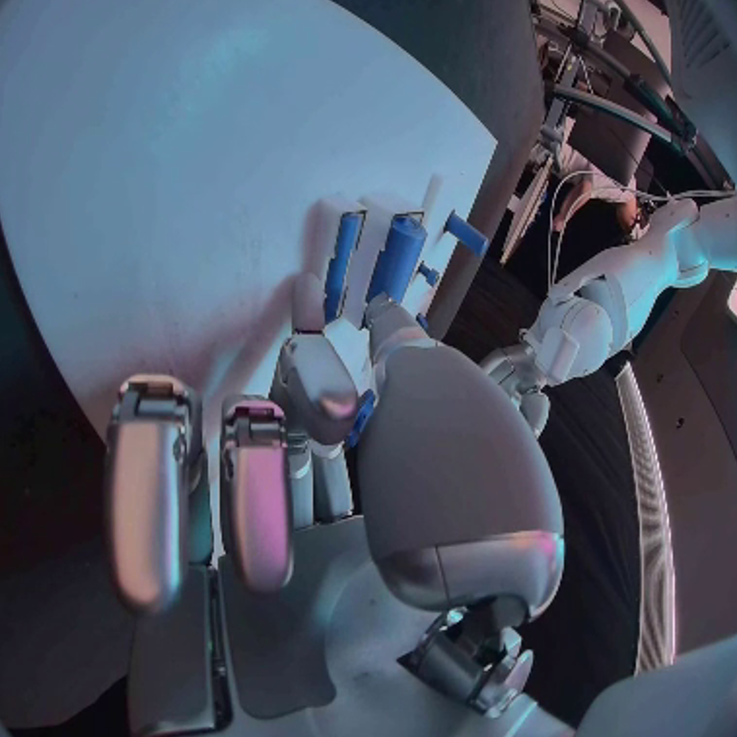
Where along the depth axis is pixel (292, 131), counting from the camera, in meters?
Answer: Close to 0.076 meters.
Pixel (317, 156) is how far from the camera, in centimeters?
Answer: Close to 9.1 centimeters.
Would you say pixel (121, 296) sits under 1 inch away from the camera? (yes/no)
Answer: no
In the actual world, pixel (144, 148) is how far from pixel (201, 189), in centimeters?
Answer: Straight line: 2.1 centimeters.
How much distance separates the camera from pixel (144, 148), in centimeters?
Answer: 4.2 centimeters or so.
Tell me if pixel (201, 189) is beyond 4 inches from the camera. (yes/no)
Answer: no
